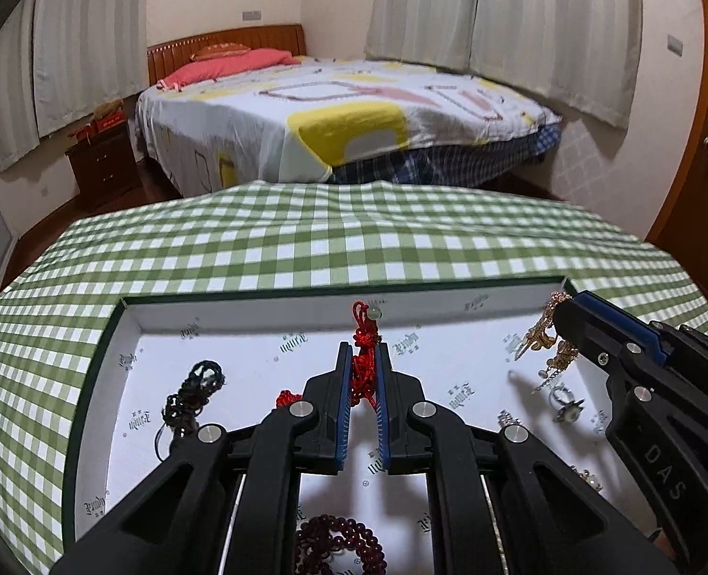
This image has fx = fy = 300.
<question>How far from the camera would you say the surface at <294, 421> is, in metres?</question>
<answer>0.074 meters</answer>
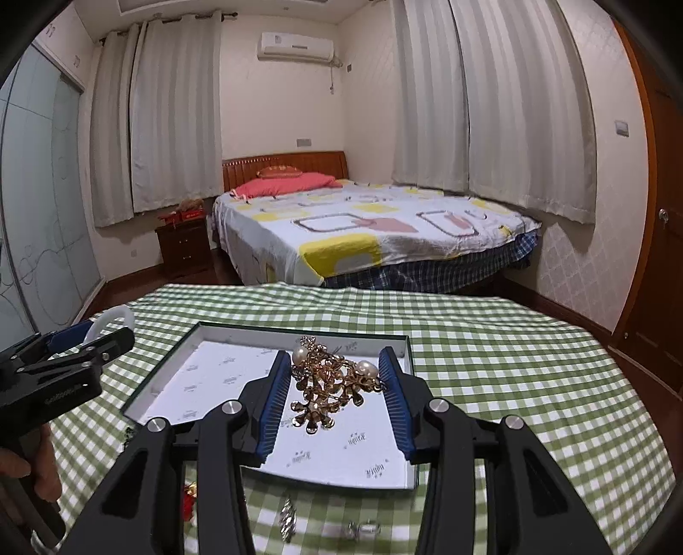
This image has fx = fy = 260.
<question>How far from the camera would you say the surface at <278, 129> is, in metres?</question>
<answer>2.326 meters</answer>
